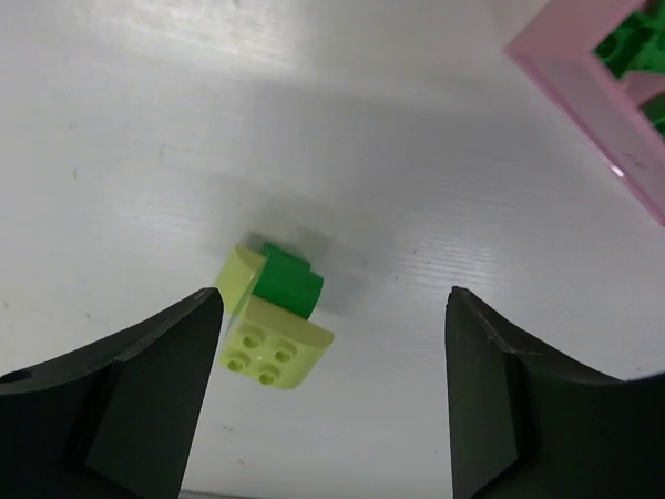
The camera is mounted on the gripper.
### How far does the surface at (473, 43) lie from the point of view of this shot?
212 millimetres.

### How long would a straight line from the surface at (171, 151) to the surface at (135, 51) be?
50 millimetres.

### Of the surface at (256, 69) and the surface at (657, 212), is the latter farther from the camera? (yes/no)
Yes.

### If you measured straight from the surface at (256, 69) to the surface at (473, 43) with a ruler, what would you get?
108 millimetres.

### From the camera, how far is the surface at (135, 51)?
212 millimetres.

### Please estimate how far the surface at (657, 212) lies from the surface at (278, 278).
221 millimetres.

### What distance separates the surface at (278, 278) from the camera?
214 millimetres.

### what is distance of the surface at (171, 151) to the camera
235 millimetres.

